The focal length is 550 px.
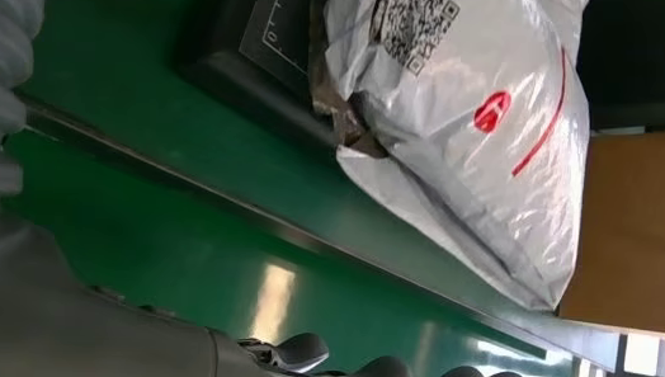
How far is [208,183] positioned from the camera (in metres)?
0.264

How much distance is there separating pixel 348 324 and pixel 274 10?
22.6 centimetres

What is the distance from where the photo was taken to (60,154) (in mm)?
257

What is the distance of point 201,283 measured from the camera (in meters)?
0.307

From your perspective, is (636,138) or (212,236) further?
(636,138)

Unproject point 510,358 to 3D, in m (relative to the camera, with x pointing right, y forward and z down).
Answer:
(0.196, 0.573, 0.187)

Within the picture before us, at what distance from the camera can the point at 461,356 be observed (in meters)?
0.500

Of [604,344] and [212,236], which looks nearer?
[212,236]

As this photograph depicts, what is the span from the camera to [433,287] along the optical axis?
0.395 metres

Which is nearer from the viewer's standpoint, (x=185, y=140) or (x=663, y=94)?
(x=185, y=140)

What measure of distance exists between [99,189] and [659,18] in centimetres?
45.4

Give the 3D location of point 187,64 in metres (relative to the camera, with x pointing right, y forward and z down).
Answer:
(-0.061, 0.247, -0.053)

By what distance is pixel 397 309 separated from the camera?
42.9 cm

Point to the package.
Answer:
[462,86]

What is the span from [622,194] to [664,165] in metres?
0.050

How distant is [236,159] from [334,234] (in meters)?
0.079

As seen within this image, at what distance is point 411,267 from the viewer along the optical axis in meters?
0.376

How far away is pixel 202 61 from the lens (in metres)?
0.241
